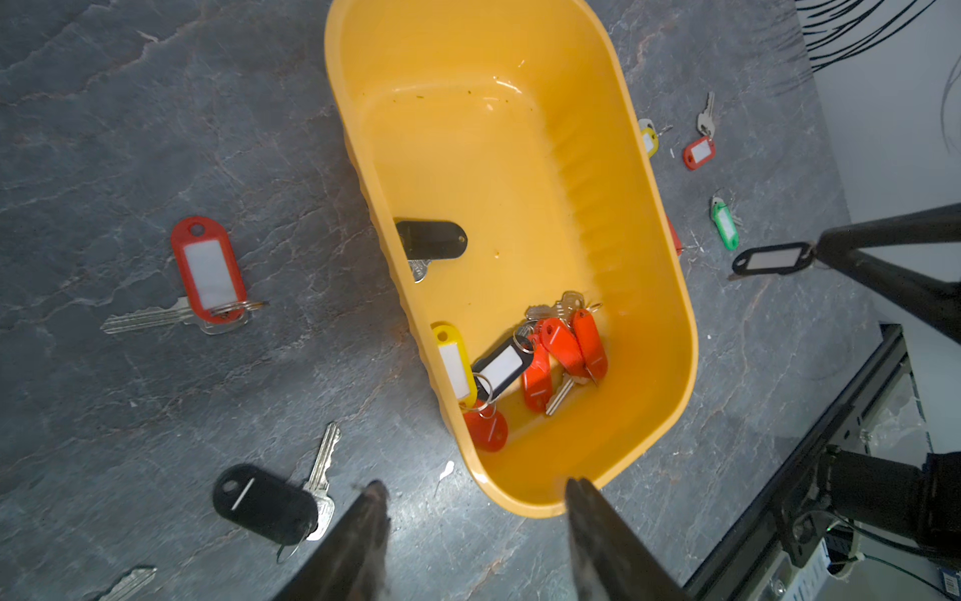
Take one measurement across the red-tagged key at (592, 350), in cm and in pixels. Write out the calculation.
Real size ~ 4.9 cm
Opposite edges: (579, 310), (601, 378)
Apparent size = sqrt((601 - 579)**2 + (378 - 310)**2) = 71 px
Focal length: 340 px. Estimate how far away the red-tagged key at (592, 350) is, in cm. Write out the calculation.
Distance = focal length * real size / apparent size = 340 * 4.9 / 71 = 23.5 cm
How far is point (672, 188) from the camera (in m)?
0.312
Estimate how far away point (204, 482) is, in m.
0.154
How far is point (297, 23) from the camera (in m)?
0.186
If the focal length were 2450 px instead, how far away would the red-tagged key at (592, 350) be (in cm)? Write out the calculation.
Distance = focal length * real size / apparent size = 2450 * 4.9 / 71 = 169.1 cm
